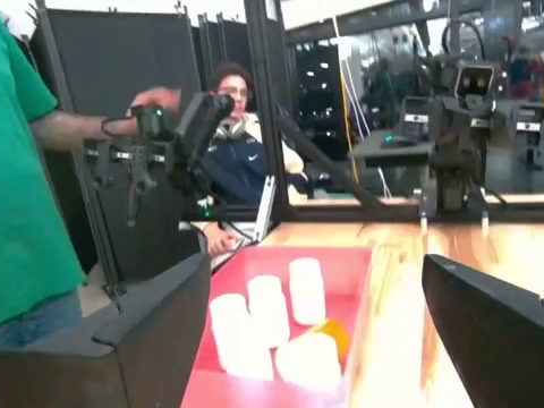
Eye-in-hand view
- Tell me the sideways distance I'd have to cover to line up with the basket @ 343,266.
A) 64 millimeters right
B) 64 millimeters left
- A) 64 millimeters right
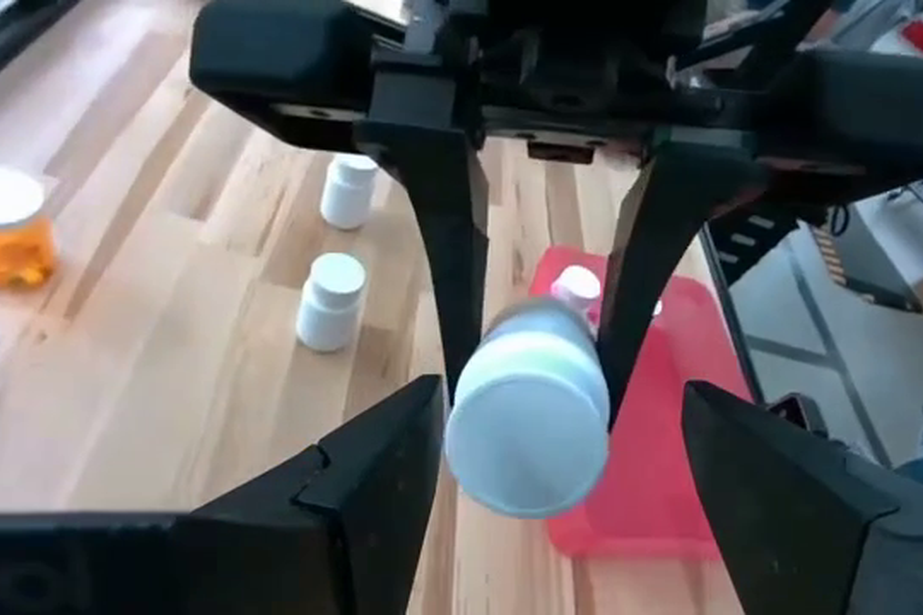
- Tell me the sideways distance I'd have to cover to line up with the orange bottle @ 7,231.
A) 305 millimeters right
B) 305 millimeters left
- B) 305 millimeters left
